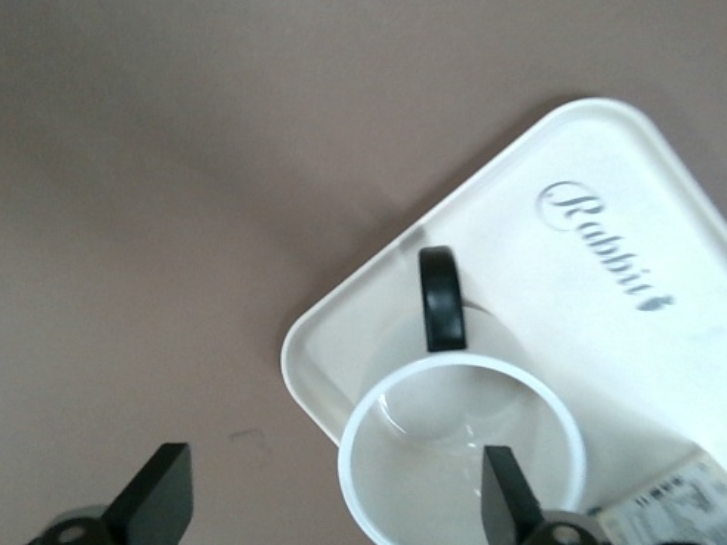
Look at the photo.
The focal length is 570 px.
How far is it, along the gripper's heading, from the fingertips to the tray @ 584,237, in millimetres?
roughly 124 mm
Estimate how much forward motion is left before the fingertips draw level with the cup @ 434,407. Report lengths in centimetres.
roughly 13.8 cm
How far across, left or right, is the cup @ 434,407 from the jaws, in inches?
1.7 in to the right
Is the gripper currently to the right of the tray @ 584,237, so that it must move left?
nope
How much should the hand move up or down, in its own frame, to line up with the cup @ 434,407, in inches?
1.0 in down
